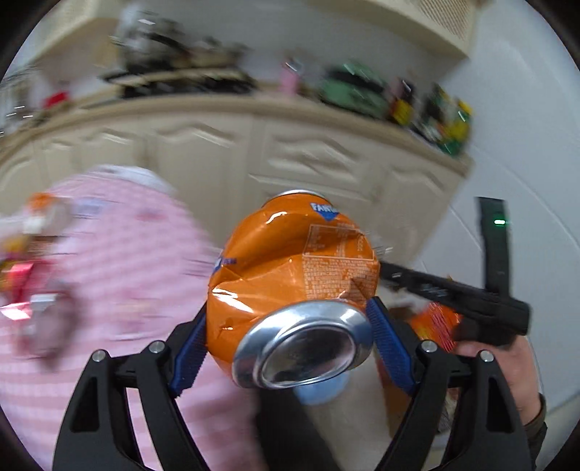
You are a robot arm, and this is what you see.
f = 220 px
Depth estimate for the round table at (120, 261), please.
0.181 metres

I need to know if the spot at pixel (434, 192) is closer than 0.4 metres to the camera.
No

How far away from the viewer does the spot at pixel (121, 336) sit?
0.130 metres

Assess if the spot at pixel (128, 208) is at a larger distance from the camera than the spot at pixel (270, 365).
Yes

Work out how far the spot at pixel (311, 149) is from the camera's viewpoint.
0.655 metres

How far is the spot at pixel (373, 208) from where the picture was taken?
0.814 metres

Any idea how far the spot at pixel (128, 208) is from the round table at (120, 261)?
0.096 metres

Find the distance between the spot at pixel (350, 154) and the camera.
0.665 metres

